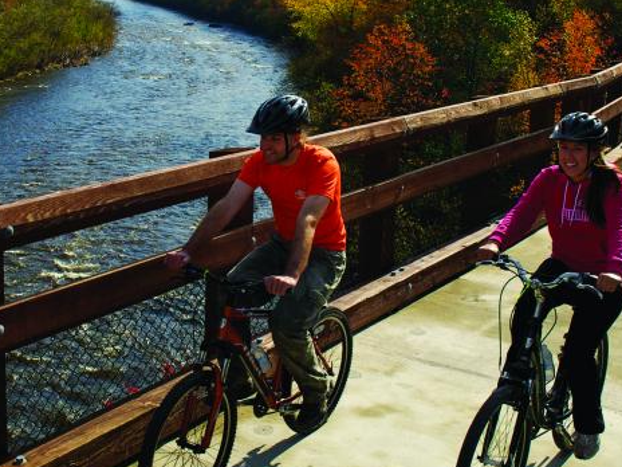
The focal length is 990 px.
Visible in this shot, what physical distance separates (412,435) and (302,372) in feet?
2.32

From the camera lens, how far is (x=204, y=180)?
15.9 ft

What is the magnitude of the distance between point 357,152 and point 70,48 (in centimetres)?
6624

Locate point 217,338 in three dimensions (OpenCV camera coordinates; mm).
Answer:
(-401, 449, 4261)

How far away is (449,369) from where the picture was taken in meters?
5.81

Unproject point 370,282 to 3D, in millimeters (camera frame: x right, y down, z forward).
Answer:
(400, 329, 6832)

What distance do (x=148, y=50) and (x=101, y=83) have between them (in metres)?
21.6

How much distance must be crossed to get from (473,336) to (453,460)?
69.0 inches

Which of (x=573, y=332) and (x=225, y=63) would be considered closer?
(x=573, y=332)

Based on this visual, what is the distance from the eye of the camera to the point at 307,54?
64.9 meters

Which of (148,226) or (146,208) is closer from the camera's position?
(146,208)

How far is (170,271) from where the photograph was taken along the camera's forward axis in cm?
453

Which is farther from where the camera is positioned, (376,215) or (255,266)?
(376,215)

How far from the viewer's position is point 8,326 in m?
3.83

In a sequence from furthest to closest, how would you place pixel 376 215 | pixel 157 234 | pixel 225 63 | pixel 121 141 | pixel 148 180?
pixel 225 63
pixel 121 141
pixel 157 234
pixel 376 215
pixel 148 180

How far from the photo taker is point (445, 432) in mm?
5006

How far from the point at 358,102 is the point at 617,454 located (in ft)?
143

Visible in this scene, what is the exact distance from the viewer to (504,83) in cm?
4466

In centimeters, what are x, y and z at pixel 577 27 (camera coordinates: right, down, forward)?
(1302, -1013, 4943)

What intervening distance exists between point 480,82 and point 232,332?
4122 centimetres

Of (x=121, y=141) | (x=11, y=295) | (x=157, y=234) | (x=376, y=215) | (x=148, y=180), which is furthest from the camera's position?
(x=121, y=141)

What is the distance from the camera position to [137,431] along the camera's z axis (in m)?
4.46

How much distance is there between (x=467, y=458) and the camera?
3.86 m
